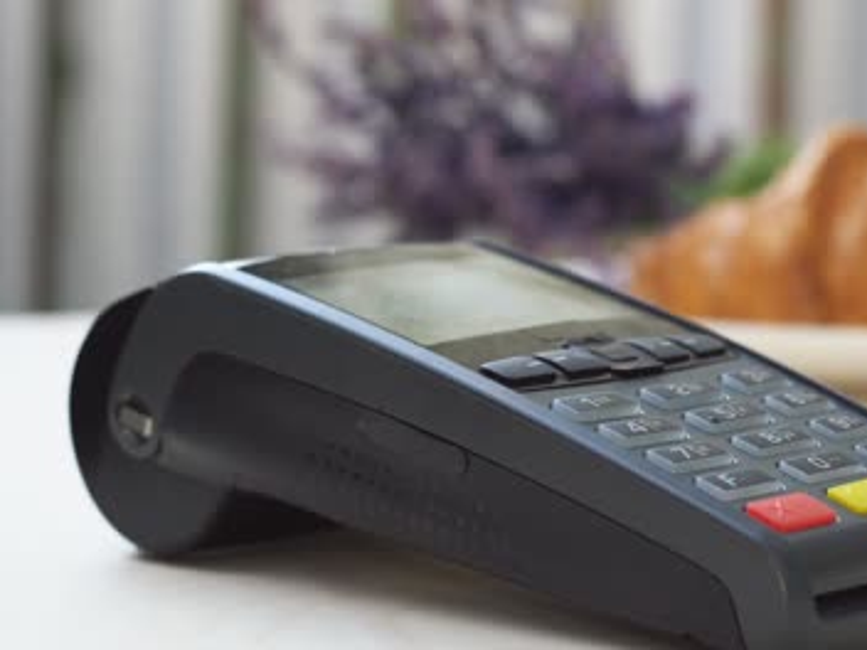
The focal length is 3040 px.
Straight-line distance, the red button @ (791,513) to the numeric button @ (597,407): 1.8 in.
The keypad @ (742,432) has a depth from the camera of 20.4 in.
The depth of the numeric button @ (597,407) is 20.3 in.
